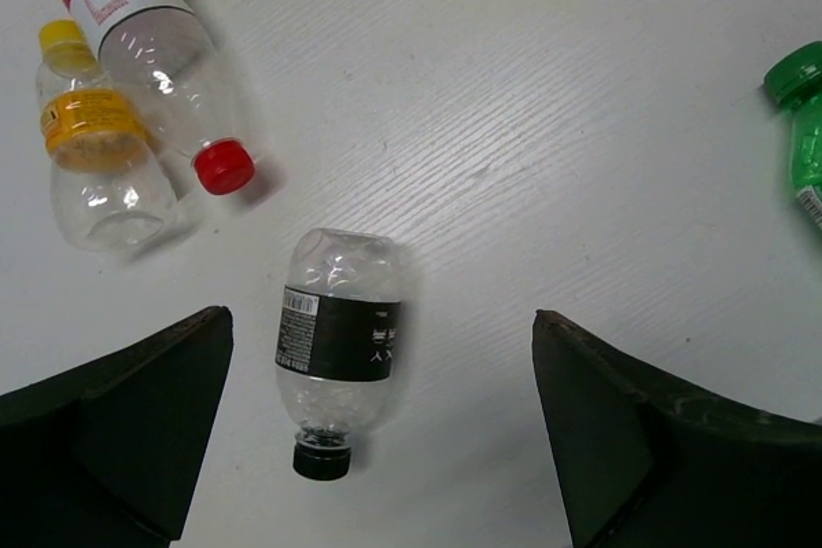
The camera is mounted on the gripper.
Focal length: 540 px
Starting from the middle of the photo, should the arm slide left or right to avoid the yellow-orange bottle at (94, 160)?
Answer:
right
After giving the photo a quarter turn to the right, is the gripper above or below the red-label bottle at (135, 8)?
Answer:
below
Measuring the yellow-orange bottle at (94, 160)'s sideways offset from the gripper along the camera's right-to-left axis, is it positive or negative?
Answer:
positive
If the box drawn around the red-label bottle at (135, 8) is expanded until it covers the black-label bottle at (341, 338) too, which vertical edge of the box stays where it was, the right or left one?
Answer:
left
